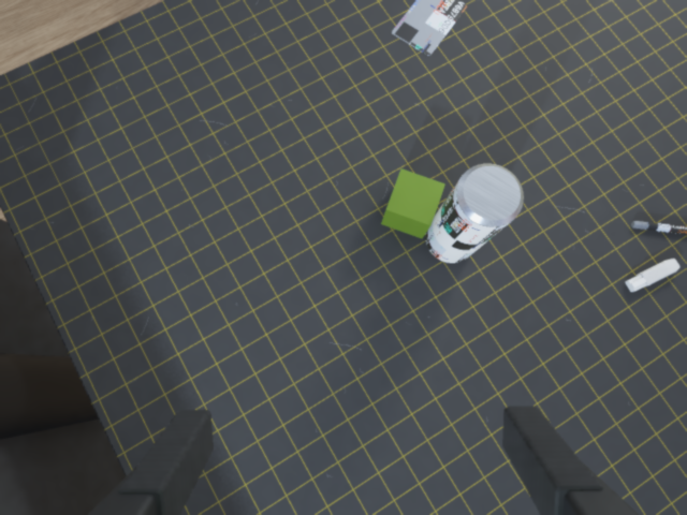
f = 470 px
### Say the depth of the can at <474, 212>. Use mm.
The camera is 364 mm from the can at <474, 212>.

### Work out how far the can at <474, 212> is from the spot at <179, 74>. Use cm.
About 37.6 cm apart.

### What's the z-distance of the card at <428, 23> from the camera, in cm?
56.0 cm from the camera.

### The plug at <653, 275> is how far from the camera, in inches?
I'd estimate 19.1 in.

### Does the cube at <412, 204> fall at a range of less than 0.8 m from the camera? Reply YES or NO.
YES

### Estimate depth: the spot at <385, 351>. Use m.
The spot at <385, 351> sits about 0.470 m away.

